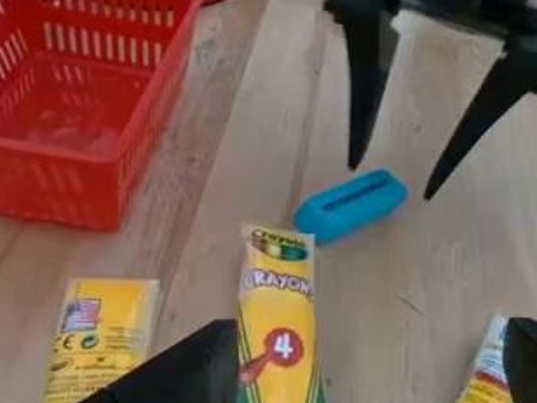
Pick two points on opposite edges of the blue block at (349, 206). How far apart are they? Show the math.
Physical size ≈ 2.4 cm
Endpoints: (340, 185), (360, 228)
Apparent size = sqrt((360 - 340)^2 + (228 - 185)^2) = 47 px
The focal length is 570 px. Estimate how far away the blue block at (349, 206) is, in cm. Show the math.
Depth = focal length * physical size / apparent size = 570 * 2.4 / 47 = 29.1 cm
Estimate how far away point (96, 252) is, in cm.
24.8
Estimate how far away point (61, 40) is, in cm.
32.6
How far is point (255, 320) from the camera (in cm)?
21.0
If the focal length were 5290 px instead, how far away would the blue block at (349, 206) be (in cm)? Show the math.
Depth = focal length * physical size / apparent size = 5290 * 2.4 / 47 = 270.1 cm
